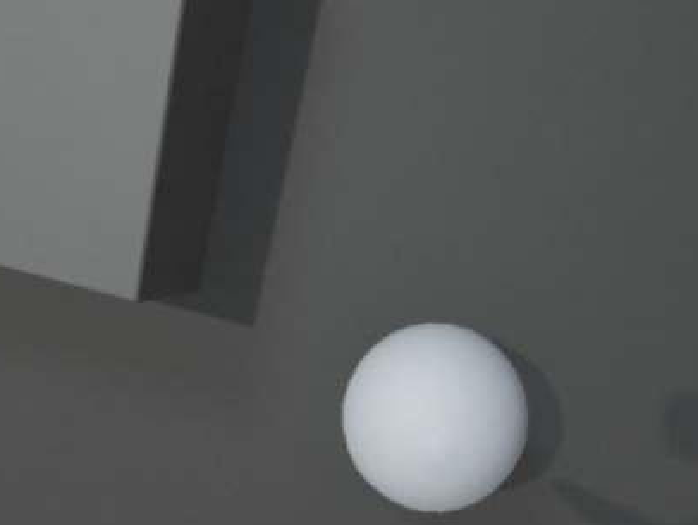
Input: How far back from the lens is the surface at (645, 11) in millimetres? Just the number.
Output: 187
Input: What distance is the ball seen at (435, 417) from the camera at in millimetres? Just the number.
Output: 134
Input: Camera-to-surface at (332, 438) range in millimetres? Just the number.
Output: 212
Input: Could you estimate how far the surface at (265, 500) is from the camera in millimetres? Just the number.
Output: 219
Input: Say whether the surface at (382, 174) is located less than 100 millimetres from the camera that shot this. Return a boolean.
Output: False
Input: Please tell me the depth of the surface at (73, 121) as seen from the camera. (in millimetres) Just the number.
Output: 176
